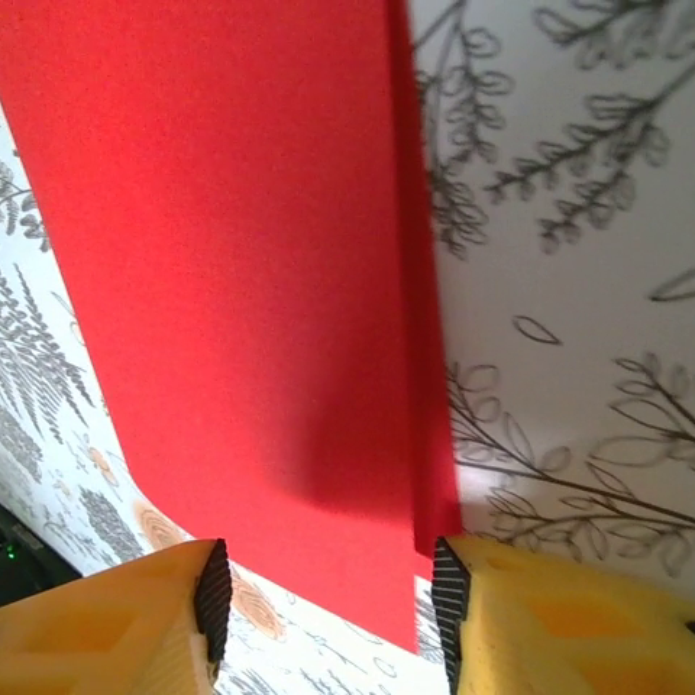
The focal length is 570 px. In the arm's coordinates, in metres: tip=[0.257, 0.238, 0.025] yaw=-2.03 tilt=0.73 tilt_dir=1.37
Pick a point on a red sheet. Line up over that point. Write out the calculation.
Red sheet: at (232, 203)
Where the gripper would land: (378, 513)
Error right in the image ≈ -0.028 m
Error up in the image ≈ 0.051 m
Image right, in the arm's axes = (cos(yaw), sin(yaw)) = (cos(-2.03), sin(-2.03)) = (-0.443, -0.896)
Image up, in the arm's axes = (-sin(yaw), cos(yaw)) = (0.896, -0.443)
Move = error right × image right + error up × image up = -0.028 × (-0.443, -0.896) + 0.051 × (0.896, -0.443) = (0.058, 0.002) m
New position = tip + move = (0.257, 0.238) + (0.058, 0.002) = (0.315, 0.240) m
Length of the move = √(0.058² + 0.002²) = 0.058 m
Lined up to begin with (within 0.02 m)? 0.058 ≥ 0.02, so no
